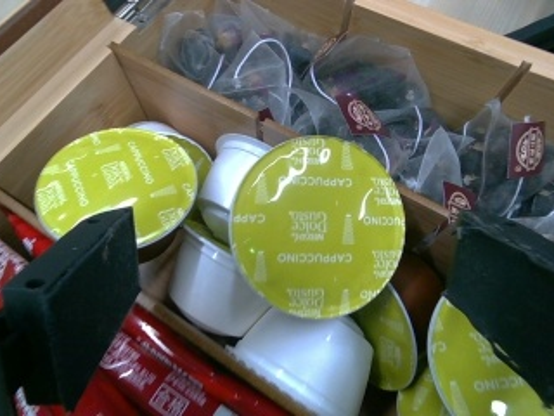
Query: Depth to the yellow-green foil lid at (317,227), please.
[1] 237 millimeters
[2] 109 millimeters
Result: [2] 109 millimeters
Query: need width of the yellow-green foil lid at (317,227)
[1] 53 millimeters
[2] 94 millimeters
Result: [1] 53 millimeters
